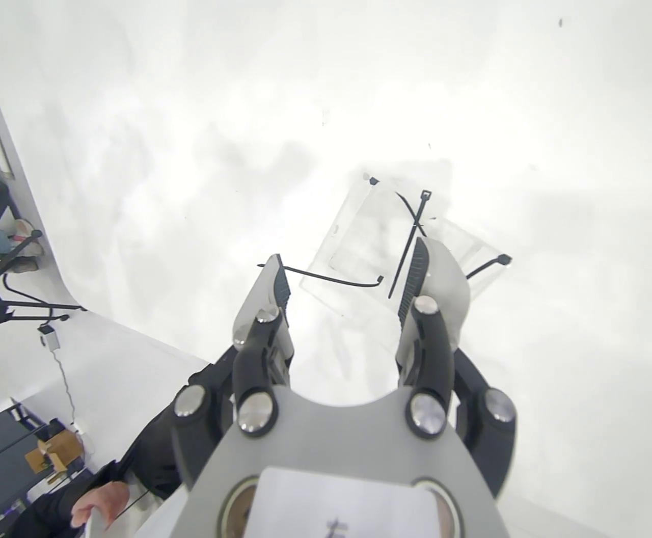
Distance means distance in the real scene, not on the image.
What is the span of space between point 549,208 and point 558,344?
9.2 cm

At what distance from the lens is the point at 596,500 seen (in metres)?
0.17

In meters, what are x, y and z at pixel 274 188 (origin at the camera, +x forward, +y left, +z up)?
(0.194, 0.061, 0.054)

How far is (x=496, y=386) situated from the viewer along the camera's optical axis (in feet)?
0.57

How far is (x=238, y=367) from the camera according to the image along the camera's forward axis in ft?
0.24

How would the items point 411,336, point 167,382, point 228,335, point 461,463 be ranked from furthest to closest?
1. point 167,382
2. point 228,335
3. point 411,336
4. point 461,463

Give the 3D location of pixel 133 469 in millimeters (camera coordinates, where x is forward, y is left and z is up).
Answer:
(740, 696, -715)

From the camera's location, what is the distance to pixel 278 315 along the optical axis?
0.09 metres

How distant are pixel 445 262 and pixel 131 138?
0.32 m

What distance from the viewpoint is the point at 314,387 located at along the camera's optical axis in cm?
24.3

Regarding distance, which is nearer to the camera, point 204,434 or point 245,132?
point 204,434

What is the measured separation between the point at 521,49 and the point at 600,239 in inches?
4.49

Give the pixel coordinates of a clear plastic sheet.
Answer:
(367, 239)

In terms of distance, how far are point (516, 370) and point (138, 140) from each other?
39.6cm

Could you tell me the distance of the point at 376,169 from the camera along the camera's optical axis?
0.16m

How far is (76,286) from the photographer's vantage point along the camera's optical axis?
0.36 metres

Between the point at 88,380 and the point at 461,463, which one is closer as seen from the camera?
the point at 461,463

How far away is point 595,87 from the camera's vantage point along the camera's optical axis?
0.12 metres
